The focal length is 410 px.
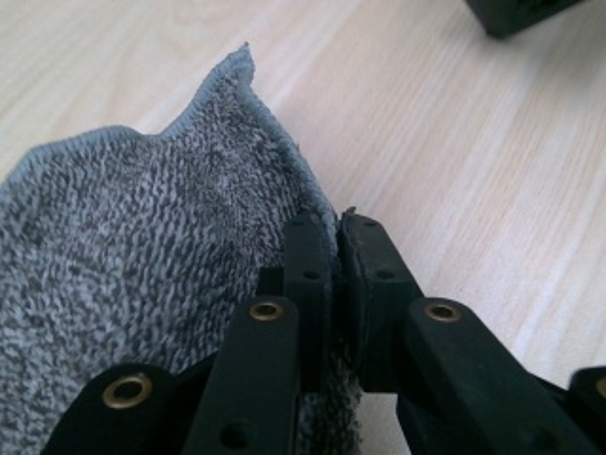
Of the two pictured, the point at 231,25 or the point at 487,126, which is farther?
the point at 231,25

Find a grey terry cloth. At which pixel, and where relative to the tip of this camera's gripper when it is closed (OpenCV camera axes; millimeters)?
[110, 275], offset (-64, 7, 6)

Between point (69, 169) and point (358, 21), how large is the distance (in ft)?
0.443

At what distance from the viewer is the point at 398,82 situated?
0.549ft

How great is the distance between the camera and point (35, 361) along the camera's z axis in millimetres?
105

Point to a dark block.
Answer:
(514,12)

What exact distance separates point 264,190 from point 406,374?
3.04 inches

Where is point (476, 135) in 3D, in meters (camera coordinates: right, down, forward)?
(0.065, -0.034, 0.154)

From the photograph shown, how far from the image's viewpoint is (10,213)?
0.453 feet

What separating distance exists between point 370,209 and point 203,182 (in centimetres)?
5.8

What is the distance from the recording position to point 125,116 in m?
0.169

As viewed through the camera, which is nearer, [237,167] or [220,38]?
[237,167]

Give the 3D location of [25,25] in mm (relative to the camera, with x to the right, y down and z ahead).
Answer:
(-136, -99, 197)

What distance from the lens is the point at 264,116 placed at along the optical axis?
0.151 metres

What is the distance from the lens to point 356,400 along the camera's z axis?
94 mm

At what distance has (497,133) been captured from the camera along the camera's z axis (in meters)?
0.154

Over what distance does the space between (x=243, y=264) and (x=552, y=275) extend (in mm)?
97

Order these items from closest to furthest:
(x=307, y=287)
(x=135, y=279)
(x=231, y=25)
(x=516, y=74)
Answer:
1. (x=307, y=287)
2. (x=135, y=279)
3. (x=516, y=74)
4. (x=231, y=25)

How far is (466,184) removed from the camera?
14.6 centimetres
